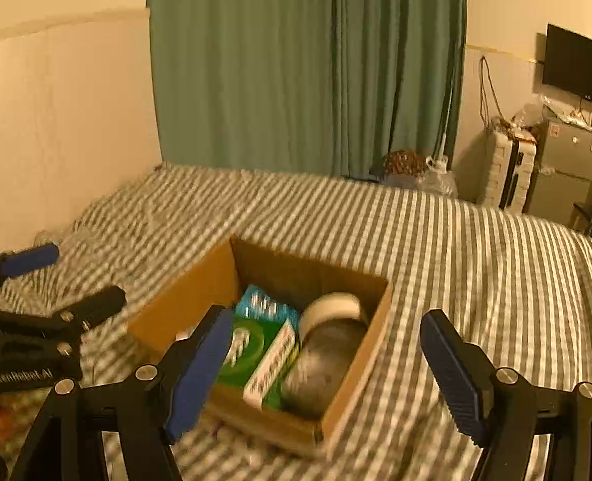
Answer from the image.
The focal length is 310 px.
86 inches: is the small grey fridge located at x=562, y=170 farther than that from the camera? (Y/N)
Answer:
N
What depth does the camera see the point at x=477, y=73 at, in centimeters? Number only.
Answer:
158.7
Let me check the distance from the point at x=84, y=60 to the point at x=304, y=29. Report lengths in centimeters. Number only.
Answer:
139.7
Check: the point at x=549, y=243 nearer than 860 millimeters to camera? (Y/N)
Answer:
Y
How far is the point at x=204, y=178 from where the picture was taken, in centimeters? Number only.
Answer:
79.4
